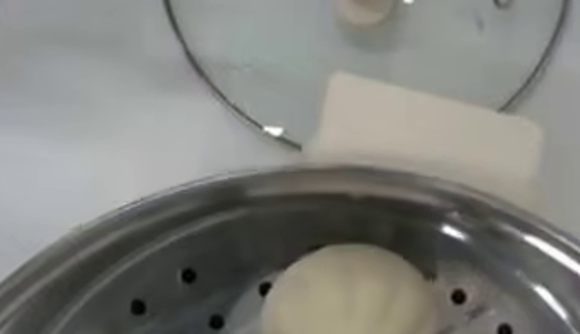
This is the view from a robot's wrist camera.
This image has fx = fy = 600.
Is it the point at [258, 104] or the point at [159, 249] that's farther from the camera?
The point at [258, 104]

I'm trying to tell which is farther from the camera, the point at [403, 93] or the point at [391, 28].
The point at [391, 28]

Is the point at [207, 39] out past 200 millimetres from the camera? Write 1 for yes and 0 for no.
1

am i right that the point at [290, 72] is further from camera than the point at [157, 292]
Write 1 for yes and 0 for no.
1

